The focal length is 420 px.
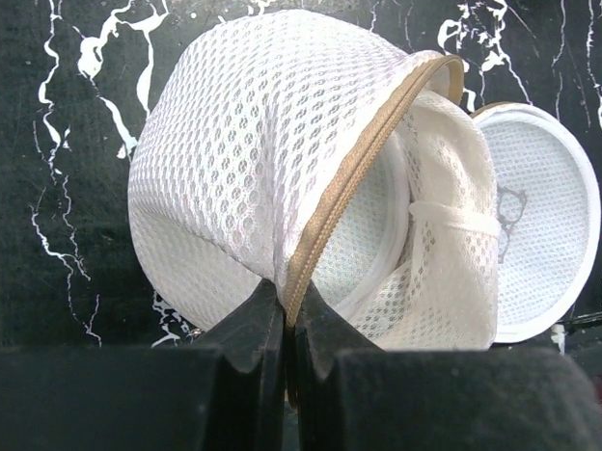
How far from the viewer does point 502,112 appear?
279 millimetres

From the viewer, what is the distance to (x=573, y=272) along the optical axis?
30.5 centimetres

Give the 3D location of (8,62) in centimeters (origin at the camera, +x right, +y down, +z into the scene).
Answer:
(-14.1, -7.9, 19.7)

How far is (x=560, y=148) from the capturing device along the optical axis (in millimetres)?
296

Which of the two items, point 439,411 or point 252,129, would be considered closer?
point 439,411

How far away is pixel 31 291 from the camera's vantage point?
203mm

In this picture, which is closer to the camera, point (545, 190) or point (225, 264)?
point (225, 264)

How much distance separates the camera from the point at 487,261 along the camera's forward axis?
5.87 inches

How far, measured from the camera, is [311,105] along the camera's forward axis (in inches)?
3.96

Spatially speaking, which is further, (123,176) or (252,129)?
(123,176)

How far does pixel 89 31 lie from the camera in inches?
8.16

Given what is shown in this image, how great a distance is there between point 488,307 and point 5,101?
0.233m

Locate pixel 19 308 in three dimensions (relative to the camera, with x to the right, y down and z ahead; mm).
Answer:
(-139, 41, 202)

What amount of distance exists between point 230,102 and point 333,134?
0.117 ft

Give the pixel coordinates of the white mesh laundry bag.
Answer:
(269, 166)

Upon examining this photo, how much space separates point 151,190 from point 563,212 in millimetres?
292

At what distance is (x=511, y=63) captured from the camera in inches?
11.37

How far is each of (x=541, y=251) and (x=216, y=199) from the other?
0.270 meters
